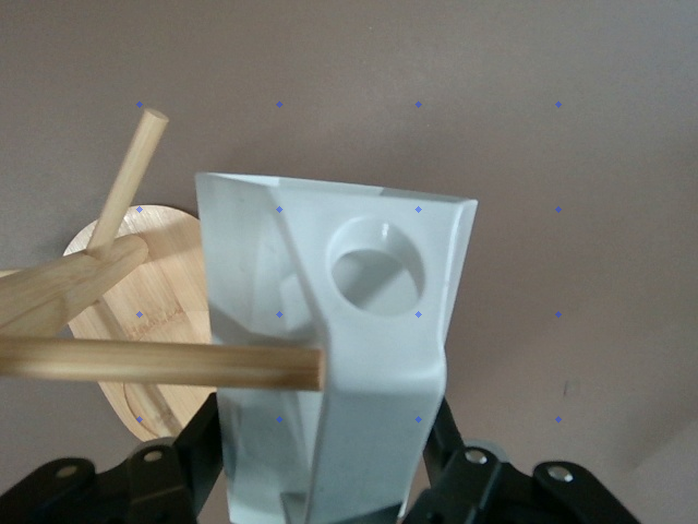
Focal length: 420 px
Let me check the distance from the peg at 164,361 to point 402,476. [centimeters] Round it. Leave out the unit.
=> 6
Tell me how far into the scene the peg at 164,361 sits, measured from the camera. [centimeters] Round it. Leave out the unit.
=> 10
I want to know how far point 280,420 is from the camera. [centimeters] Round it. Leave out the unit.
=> 12
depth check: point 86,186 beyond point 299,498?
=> yes
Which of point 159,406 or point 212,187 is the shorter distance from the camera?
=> point 212,187
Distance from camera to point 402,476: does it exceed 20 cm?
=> no
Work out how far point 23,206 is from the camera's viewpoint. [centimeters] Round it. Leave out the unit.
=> 31
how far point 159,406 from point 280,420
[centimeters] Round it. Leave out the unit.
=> 28
